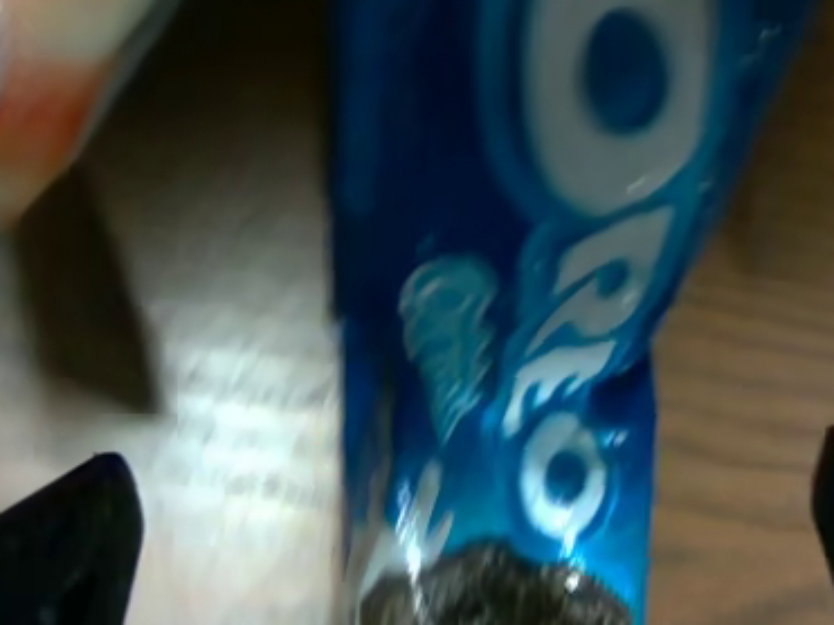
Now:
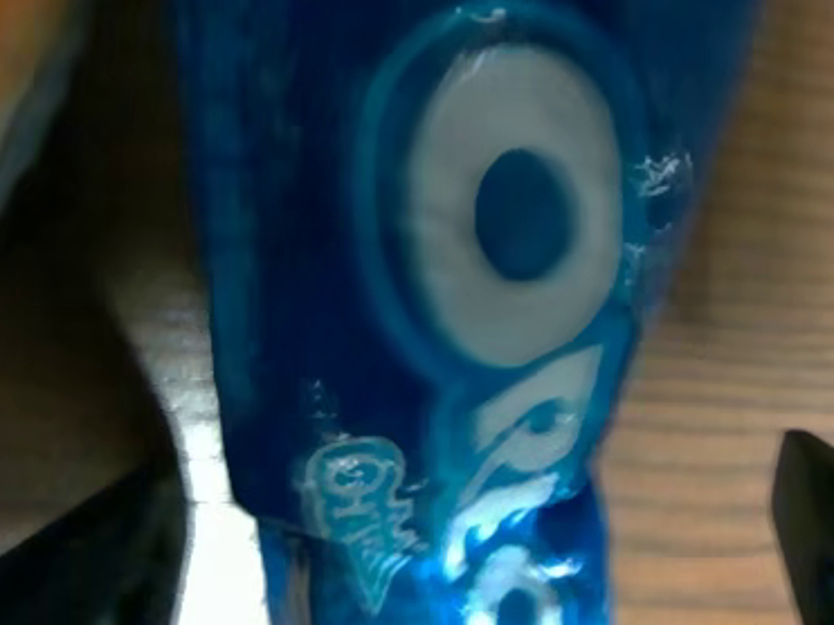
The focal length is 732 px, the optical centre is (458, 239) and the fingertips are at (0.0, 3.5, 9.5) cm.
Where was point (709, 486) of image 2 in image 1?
[750, 399]
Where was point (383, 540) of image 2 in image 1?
[460, 367]
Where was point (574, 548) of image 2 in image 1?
[623, 422]
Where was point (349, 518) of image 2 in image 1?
[433, 340]
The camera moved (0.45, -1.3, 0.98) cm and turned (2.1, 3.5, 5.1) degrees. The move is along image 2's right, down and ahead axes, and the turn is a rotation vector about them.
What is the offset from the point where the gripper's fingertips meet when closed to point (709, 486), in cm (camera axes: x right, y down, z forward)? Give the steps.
Same point in image 1: (750, 399)
Lens distortion: small
Corrected for the turn = (750, 399) rotated by (-2.1, -3.5, -5.1) degrees = (715, 399)
Disparity in y = 399 - 486 = -87 px
Pixels from centre = 399 - 239 = 160 px
Depth = (focal length * move down - pixels from centre * move ahead) / disparity = (732 * (-1.3) - 160 * 0.98) / (-87) = (-951.6 - 156.8) / (-87) = -1108.4 / (-87) = 12.7 cm
Right of the camera = (x - centre x) * depth / focal length = (709 - 458) * 12.7 / 732 = 4.4 cm
Down from the camera = (y - centre y) * depth / focal length = (486 - 239) * 12.7 / 732 = 4.3 cm
Offset = (right, down, depth) - fingertips = (4.4, 4.3, 12.7) - (0.0, 3.5, 9.5) = (4.4, 0.8, 3.2) cm
If I closed now, would that point be between the fingertips? no
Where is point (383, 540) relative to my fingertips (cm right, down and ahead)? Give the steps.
Same point in image 1: (460, 367)
Lens distortion: small
Corrected for the turn = (460, 367) rotated by (-2.1, -3.5, -5.1) degrees = (428, 396)
Disparity in y = 396 - 540 = -144 px
Pixels from centre = 396 - 239 = 157 px
Depth = (focal length * move down - pixels from centre * move ahead) / disparity = (732 * (-1.3) - 157 * 0.98) / (-144) = (-951.6 - 153.86) / (-144) = -1105.46 / (-144) = 7.7 cm
Right of the camera = (x - centre x) * depth / focal length = (383 - 458) * 7.7 / 732 = -0.8 cm
Down from the camera = (y - centre y) * depth / focal length = (540 - 239) * 7.7 / 732 = 3.2 cm
Offset = (right, down, depth) - fingertips = (-0.8, 3.2, 7.7) - (0.0, 3.5, 9.5) = (-0.8, -0.3, -1.8) cm
If I closed now, would that point be between the fingertips? yes
